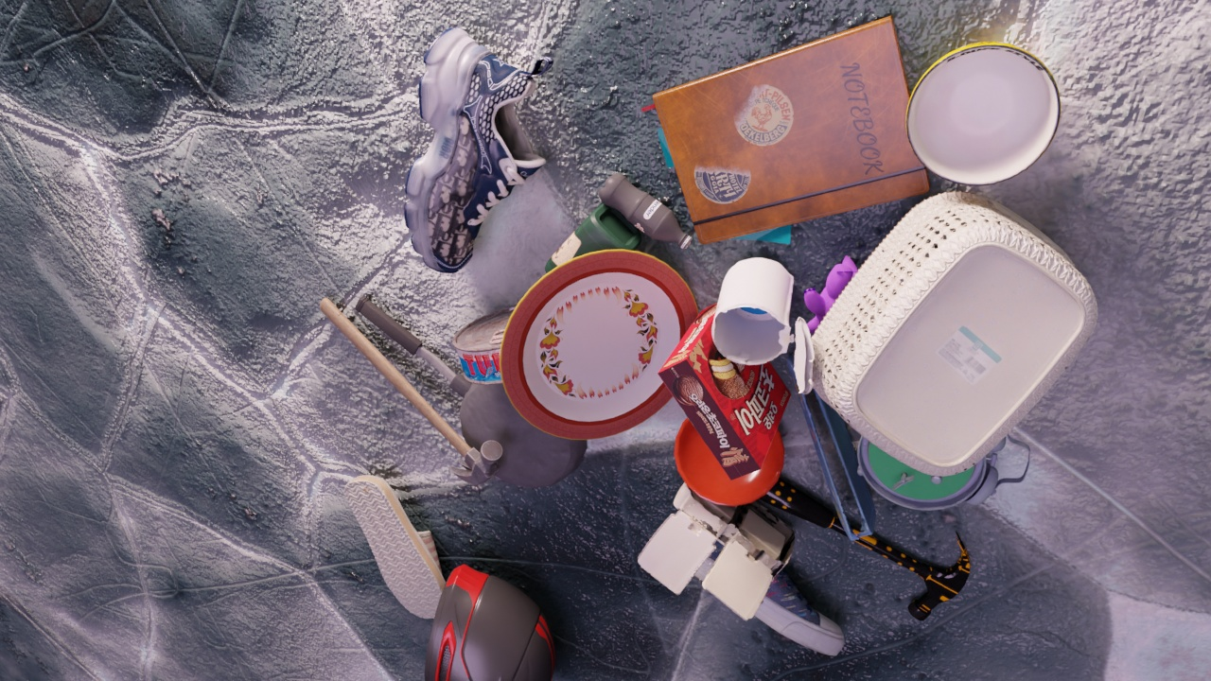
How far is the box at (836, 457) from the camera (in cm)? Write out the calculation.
Opposite edges: (815, 393), (865, 536)
Physical span across the view ≈ 16.3 cm
Apparent span = √((865 - 815)² + (536 - 393)²) = 151 px
Focal length ≈ 870 px
Distance from the camera = focal length × physical span / apparent span = 870 × 16.3 / 151 = 93.9 cm
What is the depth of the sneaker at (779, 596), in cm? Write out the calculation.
Opposite edges: (710, 555), (844, 644)
Physical span across the view ≈ 19.8 cm
Apparent span = √((844 - 710)² + (644 - 555)²) = 161 px
Distance from the camera = focal length × physical span / apparent span = 870 × 19.8 / 161 = 107.0 cm
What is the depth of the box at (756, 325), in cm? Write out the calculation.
Opposite edges: (738, 261), (808, 392)
Physical span across the view ≈ 14.7 cm
Apparent span = √((808 - 738)² + (392 - 261)²) = 149 px
Distance from the camera = focal length × physical span / apparent span = 870 × 14.7 / 149 = 85.8 cm
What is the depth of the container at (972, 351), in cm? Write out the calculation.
Opposite edges: (1035, 227), (859, 434)
Physical span across the view ≈ 24.1 cm
Apparent span = √((1035 - 859)² + (434 - 227)²) = 272 px
Distance from the camera = focal length × physical span / apparent span = 870 × 24.1 / 272 = 77.1 cm
